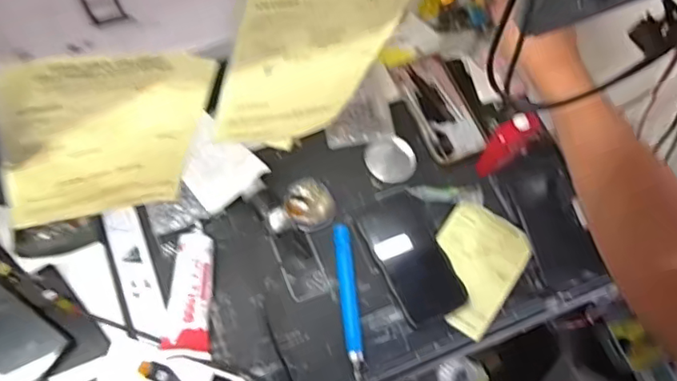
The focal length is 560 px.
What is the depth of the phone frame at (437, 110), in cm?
77.2
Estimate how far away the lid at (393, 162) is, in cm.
74.5
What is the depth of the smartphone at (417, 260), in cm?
69.3
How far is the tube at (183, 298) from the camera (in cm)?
65.7
